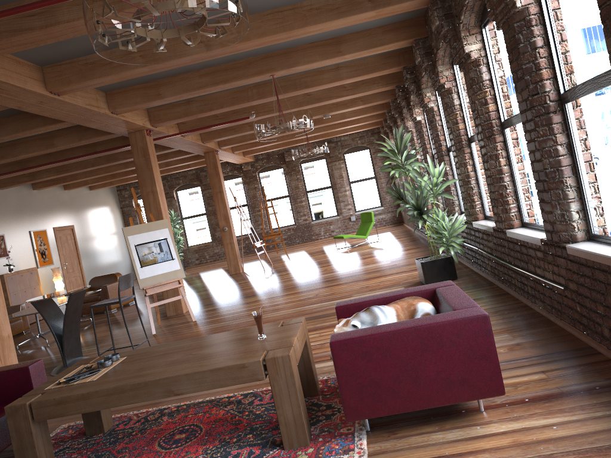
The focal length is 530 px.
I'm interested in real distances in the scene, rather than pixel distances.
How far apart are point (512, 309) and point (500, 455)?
2.58m

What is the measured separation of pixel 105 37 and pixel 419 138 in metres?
7.69

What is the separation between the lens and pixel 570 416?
272cm

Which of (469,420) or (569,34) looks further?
(569,34)

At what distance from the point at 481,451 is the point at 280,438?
1.18 metres

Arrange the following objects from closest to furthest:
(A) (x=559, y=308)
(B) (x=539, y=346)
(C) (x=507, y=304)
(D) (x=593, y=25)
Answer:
(D) (x=593, y=25)
(B) (x=539, y=346)
(A) (x=559, y=308)
(C) (x=507, y=304)

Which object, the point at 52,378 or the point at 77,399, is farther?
the point at 52,378

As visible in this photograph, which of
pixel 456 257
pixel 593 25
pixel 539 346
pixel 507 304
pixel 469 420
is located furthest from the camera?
pixel 456 257

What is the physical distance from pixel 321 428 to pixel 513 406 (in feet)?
3.63

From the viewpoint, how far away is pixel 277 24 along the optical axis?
5456 millimetres

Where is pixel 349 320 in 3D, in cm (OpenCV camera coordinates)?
(28, 72, 329)

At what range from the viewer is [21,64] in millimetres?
5327

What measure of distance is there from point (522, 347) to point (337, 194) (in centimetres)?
1386

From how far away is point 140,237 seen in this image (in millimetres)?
7803

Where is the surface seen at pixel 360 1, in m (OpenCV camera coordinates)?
(0.56, -2.07, 5.37)

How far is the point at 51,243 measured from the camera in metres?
13.8

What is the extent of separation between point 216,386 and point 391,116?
10423 mm

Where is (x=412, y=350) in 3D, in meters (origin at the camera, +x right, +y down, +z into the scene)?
(0.57, 0.78, 2.82)

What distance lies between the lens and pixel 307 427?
302 centimetres

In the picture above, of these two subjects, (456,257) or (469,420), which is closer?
(469,420)

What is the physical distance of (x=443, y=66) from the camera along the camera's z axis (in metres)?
6.63

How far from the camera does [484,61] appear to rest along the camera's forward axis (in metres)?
5.16

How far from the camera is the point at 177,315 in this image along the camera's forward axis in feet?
28.4
